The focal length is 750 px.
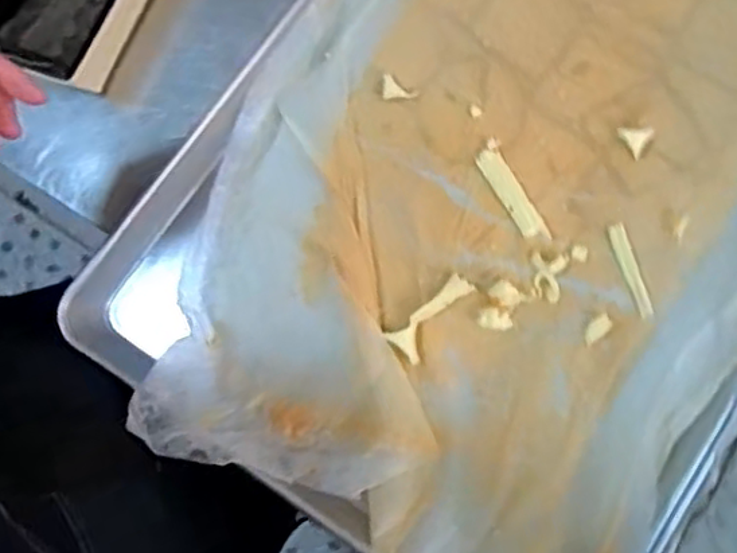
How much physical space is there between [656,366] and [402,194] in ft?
0.688

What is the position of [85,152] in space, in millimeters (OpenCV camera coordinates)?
(-193, -92, 582)

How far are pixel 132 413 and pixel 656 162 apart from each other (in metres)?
0.370

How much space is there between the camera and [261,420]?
0.525 metres

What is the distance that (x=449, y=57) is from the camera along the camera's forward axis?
0.530 meters

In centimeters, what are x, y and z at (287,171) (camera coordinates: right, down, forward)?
(-5.4, -7.8, 55.8)

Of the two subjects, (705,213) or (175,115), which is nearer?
(705,213)

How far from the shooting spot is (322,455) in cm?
50.4

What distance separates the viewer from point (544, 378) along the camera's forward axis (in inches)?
19.87

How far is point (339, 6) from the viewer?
1.780 ft

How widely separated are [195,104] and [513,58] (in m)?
0.233

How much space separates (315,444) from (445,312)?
117 mm

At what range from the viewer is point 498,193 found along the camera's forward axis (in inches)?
20.29

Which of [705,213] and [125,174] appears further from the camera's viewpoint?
[125,174]

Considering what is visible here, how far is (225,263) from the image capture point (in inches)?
21.37

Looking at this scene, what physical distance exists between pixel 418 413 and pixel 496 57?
0.256 metres

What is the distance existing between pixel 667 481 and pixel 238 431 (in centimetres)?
27.5

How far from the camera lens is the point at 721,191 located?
1.592 ft

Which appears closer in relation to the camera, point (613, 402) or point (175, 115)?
point (613, 402)

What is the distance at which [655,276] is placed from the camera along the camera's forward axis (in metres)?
0.485

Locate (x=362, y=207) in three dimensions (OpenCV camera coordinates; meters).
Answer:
(-0.001, -0.050, 0.533)
